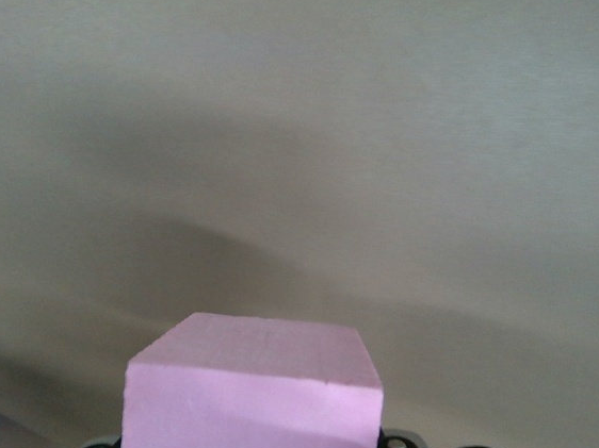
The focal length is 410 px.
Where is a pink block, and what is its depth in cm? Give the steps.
Pixel: (249, 410)
Edges: (125, 409), (381, 409)
Span in pixels = 381 − 125 = 256 px
Physical span ≈ 6.4 cm
Distance = focal length × physical span / span in pixels = 410 × 6.4 / 256 = 10.2 cm
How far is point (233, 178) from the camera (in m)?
0.24
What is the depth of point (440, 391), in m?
0.28
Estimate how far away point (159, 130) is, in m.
0.24
